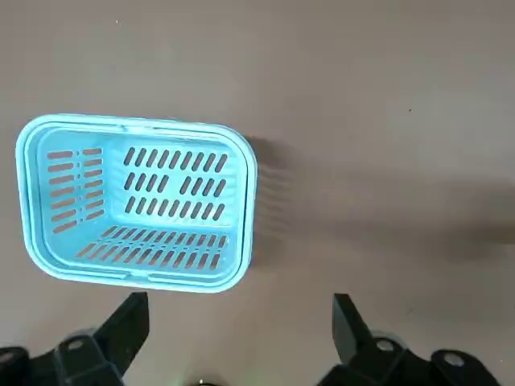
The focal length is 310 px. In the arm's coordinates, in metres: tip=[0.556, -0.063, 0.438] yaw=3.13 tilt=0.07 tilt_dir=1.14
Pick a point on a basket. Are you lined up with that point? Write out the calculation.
Basket: pixel (242, 161)
Where the gripper would land: (264, 180)
Offset right in the image ≈ -0.024 m
Offset up in the image ≈ 0.049 m
Image right, in the arm's axes = (cos(yaw), sin(yaw)) = (cos(3.13), sin(3.13)) = (-1.000, 0.012)
Image up, in the arm's axes = (-sin(yaw), cos(yaw)) = (-0.012, -1.000)
Move = offset right × image right + offset up × image up = -0.024 × (-1.000, 0.012) + 0.049 × (-0.012, -1.000) = (0.023, -0.049) m
Goal = tip + move = (0.556, -0.063) + (0.023, -0.049) = (0.579, -0.112) m
Distance to move = √(0.023² + (-0.049)²) = 0.054 m
Lined up (within 0.02 m)? 0.054 ≥ 0.02, so no
